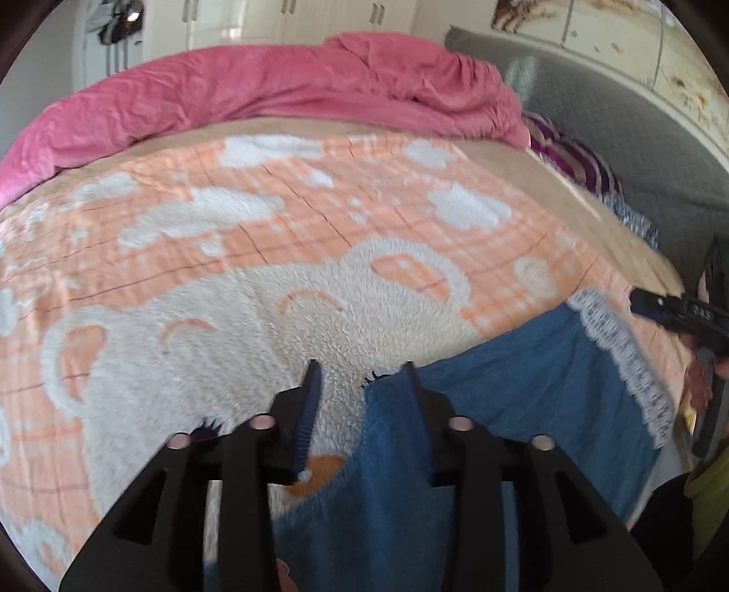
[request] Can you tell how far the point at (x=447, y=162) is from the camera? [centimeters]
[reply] roughly 45.2 centimeters
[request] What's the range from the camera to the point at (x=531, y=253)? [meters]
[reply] roughly 0.307 meters
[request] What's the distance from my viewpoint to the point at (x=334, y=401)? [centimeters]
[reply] roughly 15.7 centimeters
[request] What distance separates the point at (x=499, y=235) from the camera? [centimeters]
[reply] roughly 31.8 centimeters
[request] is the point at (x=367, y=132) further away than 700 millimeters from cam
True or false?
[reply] false
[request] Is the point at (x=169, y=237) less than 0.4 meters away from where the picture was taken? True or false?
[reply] true
